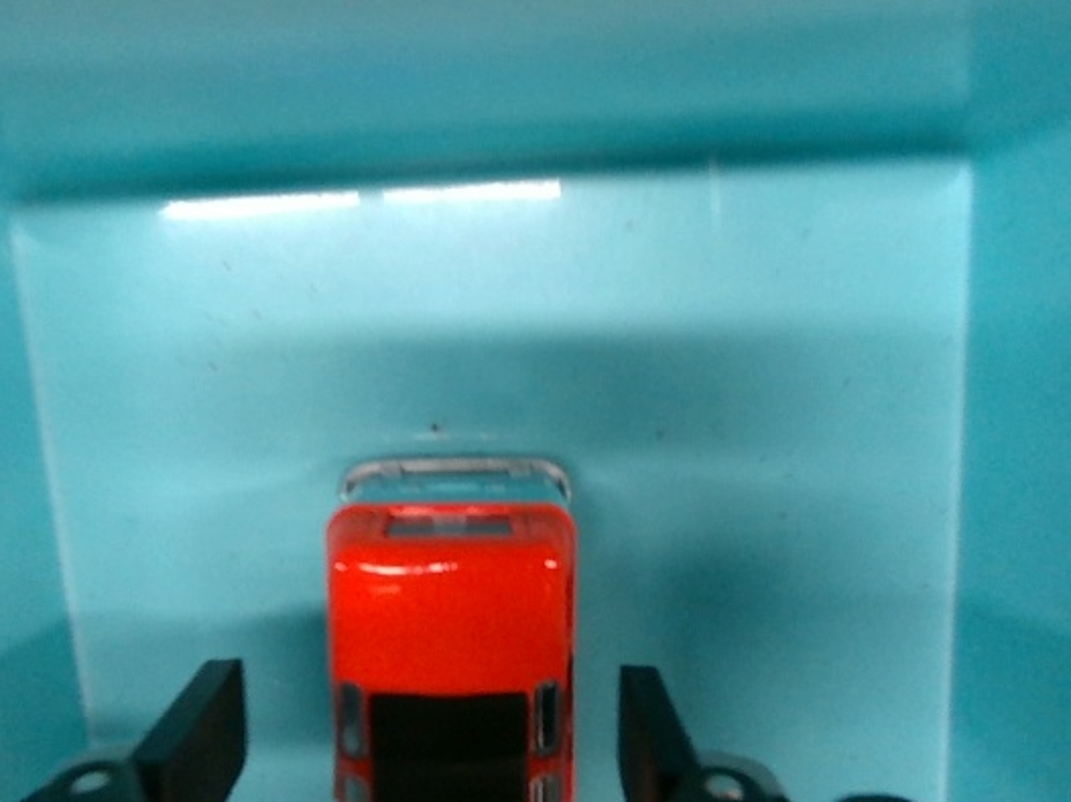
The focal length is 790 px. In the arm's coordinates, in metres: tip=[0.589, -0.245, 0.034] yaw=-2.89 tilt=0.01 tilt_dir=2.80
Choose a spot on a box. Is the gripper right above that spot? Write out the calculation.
Box: at (738, 220)
Going straight down, the gripper lands at: (436, 697)
Offset right in the picture ≈ 0.069 m
Offset up in the picture ≈ 0.100 m
Picture right, in the arm's axes = (cos(yaw), sin(yaw)) = (cos(-2.89), sin(-2.89)) = (-0.969, -0.249)
Picture up, in the arm's axes = (-sin(yaw), cos(yaw)) = (0.249, -0.969)
Move = offset right * picture right + offset up * picture up = 0.069 * (-0.969, -0.249) + 0.100 * (0.249, -0.969) = (-0.042, -0.114) m
Goal = tip + move = (0.589, -0.245) + (-0.042, -0.114) = (0.547, -0.359) m
Distance to move = sqrt((-0.042)^2 + (-0.114)^2) = 0.121 m
Lined up (within 0.02 m)? 0.121 >= 0.02, so no
